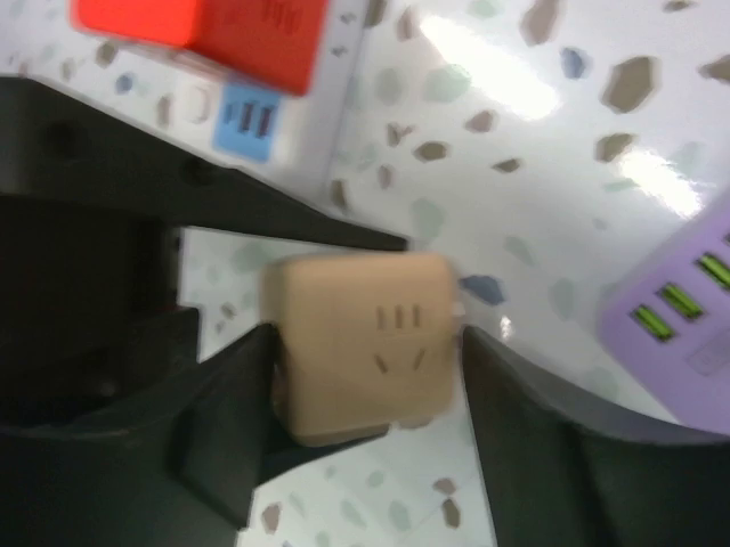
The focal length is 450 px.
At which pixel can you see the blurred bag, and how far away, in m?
Not in view.

Which one is deeper in the image, the spot at (366, 178) or the spot at (666, 324)?
spot at (366, 178)

Could you tell me how far apart the purple power strip at (673, 302) and the spot at (400, 194) really are (m)? Digits only.
0.110

how much behind the spot at (236, 392) is the beige cube adapter at (363, 342)
Measure in m. Digits only.
0.030

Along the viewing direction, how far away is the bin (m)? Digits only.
Not visible.

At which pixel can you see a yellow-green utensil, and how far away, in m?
Can't see any yellow-green utensil.

